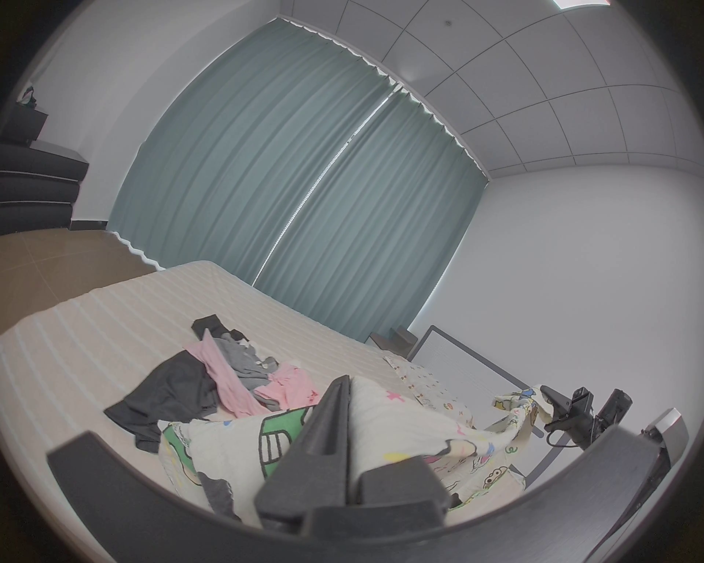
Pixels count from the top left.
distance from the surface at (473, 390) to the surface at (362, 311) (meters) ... 1.19
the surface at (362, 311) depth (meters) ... 1.87
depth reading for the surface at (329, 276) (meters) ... 1.70
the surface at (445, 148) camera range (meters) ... 1.74
